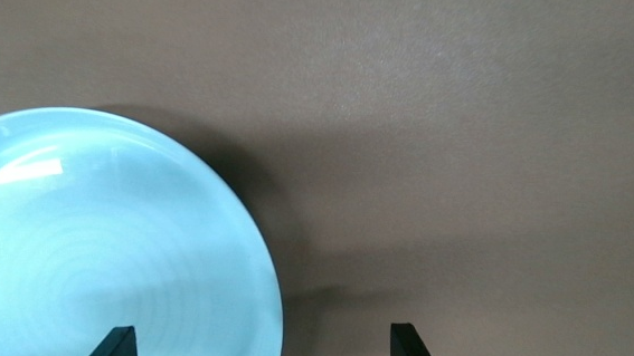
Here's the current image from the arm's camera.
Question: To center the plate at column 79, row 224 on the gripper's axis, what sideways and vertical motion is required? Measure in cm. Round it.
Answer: 9 centimetres to the left, 3 centimetres up

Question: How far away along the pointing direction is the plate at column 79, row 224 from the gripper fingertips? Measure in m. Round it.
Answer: approx. 0.04 metres

